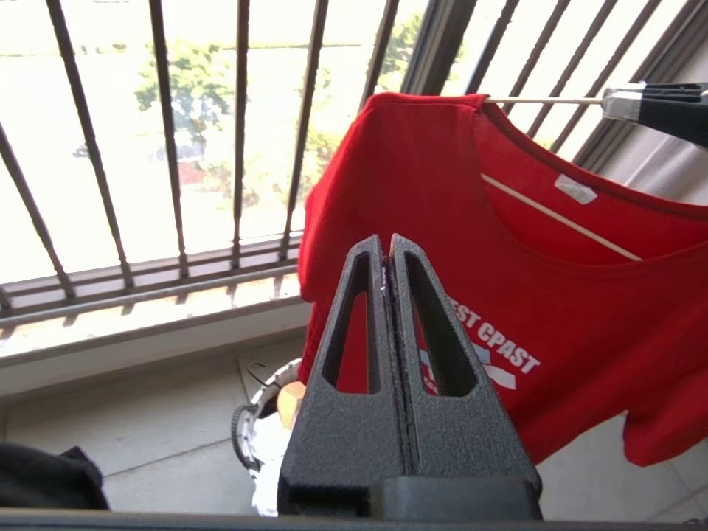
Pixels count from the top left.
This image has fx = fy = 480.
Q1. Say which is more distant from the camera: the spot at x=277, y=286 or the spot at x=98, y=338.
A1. spot at x=277, y=286

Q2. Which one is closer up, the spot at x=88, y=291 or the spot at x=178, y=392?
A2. spot at x=88, y=291

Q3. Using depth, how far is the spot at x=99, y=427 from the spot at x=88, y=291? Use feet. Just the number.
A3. 1.3

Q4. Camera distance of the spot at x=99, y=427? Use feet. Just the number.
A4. 4.2

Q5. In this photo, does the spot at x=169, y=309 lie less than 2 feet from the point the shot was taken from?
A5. no

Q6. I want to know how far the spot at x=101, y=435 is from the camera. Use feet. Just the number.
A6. 4.1

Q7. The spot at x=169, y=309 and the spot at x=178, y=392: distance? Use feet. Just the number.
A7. 1.0

